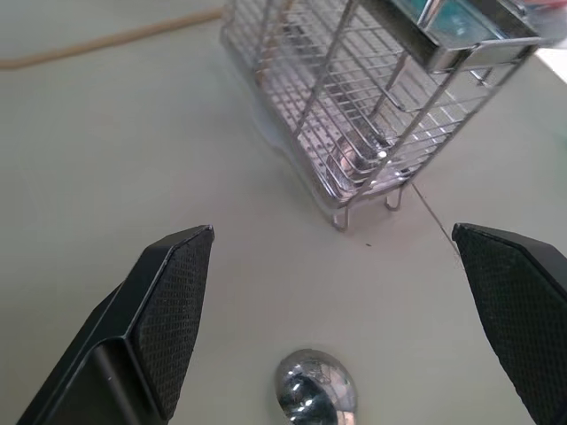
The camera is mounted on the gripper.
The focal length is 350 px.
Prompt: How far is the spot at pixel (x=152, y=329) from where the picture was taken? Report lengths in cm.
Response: 6.3 centimetres

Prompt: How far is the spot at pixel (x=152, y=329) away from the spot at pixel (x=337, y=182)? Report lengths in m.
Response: 0.212 metres

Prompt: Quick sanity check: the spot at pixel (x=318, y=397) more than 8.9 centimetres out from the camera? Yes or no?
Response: yes

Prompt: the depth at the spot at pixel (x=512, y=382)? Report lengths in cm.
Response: 7.5 centimetres

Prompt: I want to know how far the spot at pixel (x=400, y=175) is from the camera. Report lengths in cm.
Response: 29.4 centimetres

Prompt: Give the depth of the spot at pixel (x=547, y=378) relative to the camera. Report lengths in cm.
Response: 6.5 centimetres

